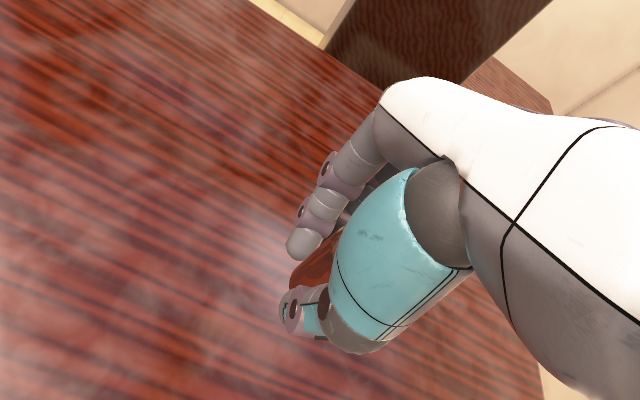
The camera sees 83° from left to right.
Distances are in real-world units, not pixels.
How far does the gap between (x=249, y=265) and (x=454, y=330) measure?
27.7cm

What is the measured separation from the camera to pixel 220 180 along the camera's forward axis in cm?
39.1

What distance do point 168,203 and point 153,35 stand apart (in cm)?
23.2

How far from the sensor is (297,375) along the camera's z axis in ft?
1.086

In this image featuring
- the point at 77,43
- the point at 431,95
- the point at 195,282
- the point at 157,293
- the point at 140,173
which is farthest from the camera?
the point at 77,43

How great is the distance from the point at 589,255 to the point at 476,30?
0.724m

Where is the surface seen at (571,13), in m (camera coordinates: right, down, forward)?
(1.308, -0.970, 1.889)

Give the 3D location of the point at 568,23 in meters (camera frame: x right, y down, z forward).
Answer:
(1.318, -0.936, 1.926)

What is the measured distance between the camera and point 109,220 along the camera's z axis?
0.314m

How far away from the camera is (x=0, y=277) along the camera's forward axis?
25.9 cm

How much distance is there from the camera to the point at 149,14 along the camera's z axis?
45.7 cm

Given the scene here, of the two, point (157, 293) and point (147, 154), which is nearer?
point (157, 293)

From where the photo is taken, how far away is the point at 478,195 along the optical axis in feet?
0.273

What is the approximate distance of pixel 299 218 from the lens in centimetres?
21.2

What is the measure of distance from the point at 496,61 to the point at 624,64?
104.6 centimetres

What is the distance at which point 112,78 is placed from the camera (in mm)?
385

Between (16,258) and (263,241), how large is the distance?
20.0 centimetres

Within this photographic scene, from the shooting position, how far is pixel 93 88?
36.8cm

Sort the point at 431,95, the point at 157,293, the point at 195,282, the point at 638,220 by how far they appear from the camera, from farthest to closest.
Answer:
the point at 195,282, the point at 157,293, the point at 431,95, the point at 638,220

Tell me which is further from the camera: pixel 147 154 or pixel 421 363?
pixel 421 363

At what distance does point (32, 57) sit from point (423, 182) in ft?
1.374

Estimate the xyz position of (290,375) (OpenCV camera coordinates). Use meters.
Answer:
(-0.027, 0.158, 0.328)
